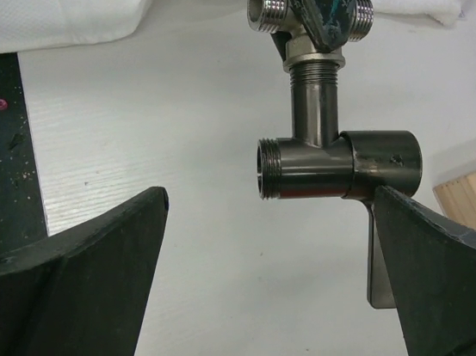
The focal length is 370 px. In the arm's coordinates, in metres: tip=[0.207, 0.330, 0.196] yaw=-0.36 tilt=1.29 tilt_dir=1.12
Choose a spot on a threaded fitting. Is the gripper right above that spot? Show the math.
Threaded fitting: at (268, 149)
Going straight down, the gripper lands at: (268, 192)
Offset right in the image ≈ -0.003 m
Offset up in the image ≈ 0.016 m
Image right, in the arm's axes = (cos(yaw), sin(yaw)) = (cos(-0.36), sin(-0.36)) = (0.936, -0.352)
Image up, in the arm's axes = (-sin(yaw), cos(yaw)) = (0.352, 0.936)
Move = offset right * image right + offset up * image up = -0.003 * (0.936, -0.352) + 0.016 * (0.352, 0.936) = (0.003, 0.016) m
New position = tip + move = (0.207, 0.330) + (0.003, 0.016) = (0.210, 0.346) m
Distance to move = sqrt(0.003^2 + 0.016^2) = 0.016 m
Lined up (within 0.02 m)? 0.016 < 0.02, so yes
